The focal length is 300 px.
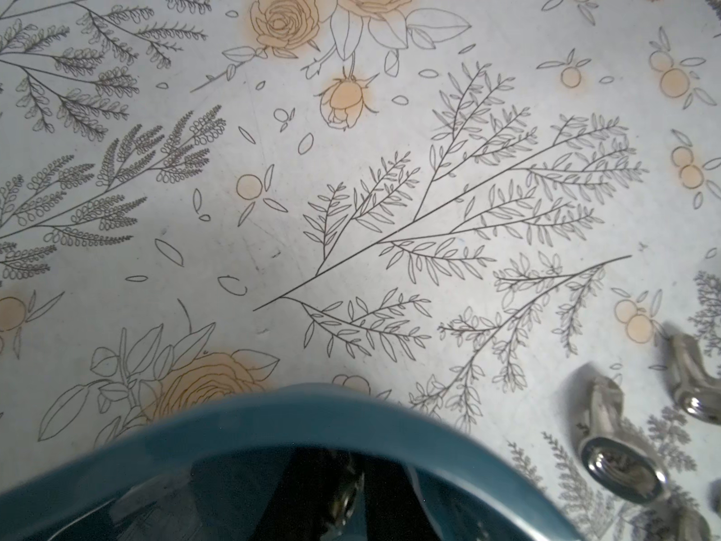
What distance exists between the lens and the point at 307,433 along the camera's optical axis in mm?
55

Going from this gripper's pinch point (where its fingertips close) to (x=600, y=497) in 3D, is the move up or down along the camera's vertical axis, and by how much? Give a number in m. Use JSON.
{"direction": "down", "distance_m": 0.019}

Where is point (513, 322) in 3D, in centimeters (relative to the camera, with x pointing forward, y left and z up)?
(10.9, -5.2, -1.7)

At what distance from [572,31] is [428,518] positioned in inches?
6.40

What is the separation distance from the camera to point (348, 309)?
0.338ft

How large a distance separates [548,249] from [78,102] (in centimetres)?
17.3

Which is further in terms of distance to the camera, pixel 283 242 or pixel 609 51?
pixel 609 51

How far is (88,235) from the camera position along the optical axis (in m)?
0.095

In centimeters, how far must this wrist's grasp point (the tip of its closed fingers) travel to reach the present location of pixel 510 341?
6.6

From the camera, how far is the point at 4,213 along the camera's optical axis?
0.093m

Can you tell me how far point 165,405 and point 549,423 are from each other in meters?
0.126

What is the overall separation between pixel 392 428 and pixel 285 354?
49mm

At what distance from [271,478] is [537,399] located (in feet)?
0.300

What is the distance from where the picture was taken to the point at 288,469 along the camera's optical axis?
7.3 centimetres

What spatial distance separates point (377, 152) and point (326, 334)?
63mm

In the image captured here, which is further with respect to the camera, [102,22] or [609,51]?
[609,51]

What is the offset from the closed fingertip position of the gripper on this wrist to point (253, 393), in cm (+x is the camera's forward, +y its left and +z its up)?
(0.2, 2.7, 1.3)

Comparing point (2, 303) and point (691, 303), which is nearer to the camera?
point (2, 303)

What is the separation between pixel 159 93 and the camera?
0.104 m

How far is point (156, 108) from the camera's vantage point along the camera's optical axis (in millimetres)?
103

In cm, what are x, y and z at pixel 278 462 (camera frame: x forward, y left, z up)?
(9.6, 2.7, -5.8)

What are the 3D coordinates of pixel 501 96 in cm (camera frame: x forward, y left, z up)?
(11.9, -5.2, 6.1)

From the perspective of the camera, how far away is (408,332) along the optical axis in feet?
0.343

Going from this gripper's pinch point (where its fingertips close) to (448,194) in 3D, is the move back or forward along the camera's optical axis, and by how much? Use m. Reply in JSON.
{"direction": "forward", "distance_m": 0.017}

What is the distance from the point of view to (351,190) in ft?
0.354
